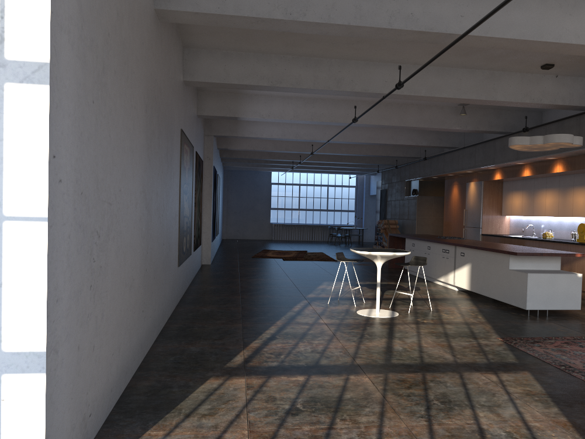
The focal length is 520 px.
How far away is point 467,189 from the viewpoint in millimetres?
14308

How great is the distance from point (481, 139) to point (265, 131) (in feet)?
20.3

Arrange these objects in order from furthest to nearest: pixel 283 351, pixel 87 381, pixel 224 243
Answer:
pixel 224 243 → pixel 283 351 → pixel 87 381

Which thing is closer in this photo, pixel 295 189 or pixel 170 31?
pixel 170 31

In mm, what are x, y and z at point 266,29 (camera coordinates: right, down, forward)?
(-288, -2083, 5740)

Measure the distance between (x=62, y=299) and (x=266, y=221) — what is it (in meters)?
24.6

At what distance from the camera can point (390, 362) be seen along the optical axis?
16.8 feet

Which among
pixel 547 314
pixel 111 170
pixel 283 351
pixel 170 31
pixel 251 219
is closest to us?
pixel 111 170

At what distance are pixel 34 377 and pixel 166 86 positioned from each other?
4548 millimetres

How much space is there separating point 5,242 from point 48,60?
0.85 metres

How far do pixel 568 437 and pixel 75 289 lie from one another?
3.29 meters

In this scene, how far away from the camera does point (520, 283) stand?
307 inches

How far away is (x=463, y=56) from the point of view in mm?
8024

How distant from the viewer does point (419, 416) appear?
12.3 ft

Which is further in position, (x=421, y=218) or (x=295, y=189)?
(x=295, y=189)

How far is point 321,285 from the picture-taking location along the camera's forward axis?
10.5 m

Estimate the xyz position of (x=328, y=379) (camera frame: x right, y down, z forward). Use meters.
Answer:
(0.32, 1.42, 4.54)

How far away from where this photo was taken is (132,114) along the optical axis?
433cm

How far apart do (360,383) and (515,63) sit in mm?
6239

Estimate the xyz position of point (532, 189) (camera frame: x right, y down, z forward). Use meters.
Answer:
(5.73, -0.71, 12.18)

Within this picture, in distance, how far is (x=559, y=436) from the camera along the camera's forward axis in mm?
3421

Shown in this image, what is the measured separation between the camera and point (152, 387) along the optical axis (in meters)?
4.28
